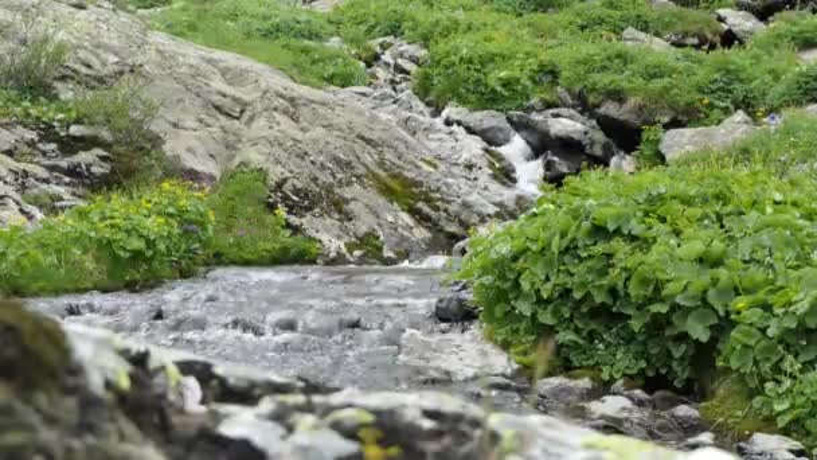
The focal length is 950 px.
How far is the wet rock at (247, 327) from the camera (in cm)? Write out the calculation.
Endpoints: (229, 321), (265, 333)
Real span ≈ 35.6 cm
Apparent span = sqrt((265 - 229)^2 + (333 - 321)^2) = 38 px
Distance = focal length * real span / apparent span = 950 * 35.6 / 38 = 890.0 cm
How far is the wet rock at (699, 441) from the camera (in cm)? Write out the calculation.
Endpoints: (679, 444), (715, 437)
Real span ≈ 22.8 cm
Apparent span = sqrt((715 - 679)^2 + (444 - 437)^2) = 37 px
Distance = focal length * real span / apparent span = 950 * 22.8 / 37 = 585.4 cm
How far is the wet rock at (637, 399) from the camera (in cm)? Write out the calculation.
Endpoints: (626, 390), (651, 406)
Real span ≈ 22.3 cm
Apparent span = sqrt((651 - 626)^2 + (406 - 390)^2) = 30 px
Distance = focal length * real span / apparent span = 950 * 22.3 / 30 = 706.2 cm
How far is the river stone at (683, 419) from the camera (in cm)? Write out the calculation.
Endpoints: (676, 405), (701, 430)
Real span ≈ 24.2 cm
Apparent span = sqrt((701 - 676)^2 + (430 - 405)^2) = 35 px
Distance = focal length * real span / apparent span = 950 * 24.2 / 35 = 656.9 cm
